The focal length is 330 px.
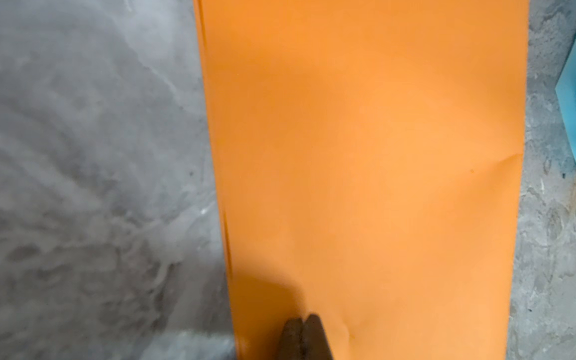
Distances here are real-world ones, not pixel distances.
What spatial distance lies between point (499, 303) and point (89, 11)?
0.218 meters

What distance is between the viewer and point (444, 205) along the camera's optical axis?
12.5 cm

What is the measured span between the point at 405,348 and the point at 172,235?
9.9cm

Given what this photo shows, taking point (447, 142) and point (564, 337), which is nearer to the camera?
point (447, 142)

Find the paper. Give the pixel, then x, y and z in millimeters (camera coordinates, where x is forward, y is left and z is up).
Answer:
[361, 94], at (93, -21, 23)

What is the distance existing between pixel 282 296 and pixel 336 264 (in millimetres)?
19

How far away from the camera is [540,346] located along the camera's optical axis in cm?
25.5

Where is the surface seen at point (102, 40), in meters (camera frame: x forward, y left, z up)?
(0.061, 0.034, 0.024)

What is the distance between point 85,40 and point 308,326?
3.10 inches

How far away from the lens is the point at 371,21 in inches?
3.51

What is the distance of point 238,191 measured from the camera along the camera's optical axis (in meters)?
0.082

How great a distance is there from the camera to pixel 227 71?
0.074m

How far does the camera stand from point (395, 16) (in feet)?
0.305

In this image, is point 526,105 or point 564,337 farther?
point 564,337

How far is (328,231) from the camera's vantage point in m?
0.099

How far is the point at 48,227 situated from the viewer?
63mm

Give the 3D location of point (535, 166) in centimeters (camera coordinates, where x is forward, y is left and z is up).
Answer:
(19.6, -15.1, 0.8)

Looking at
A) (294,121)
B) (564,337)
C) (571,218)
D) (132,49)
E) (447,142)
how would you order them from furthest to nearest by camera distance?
(564,337) > (571,218) > (447,142) > (294,121) > (132,49)
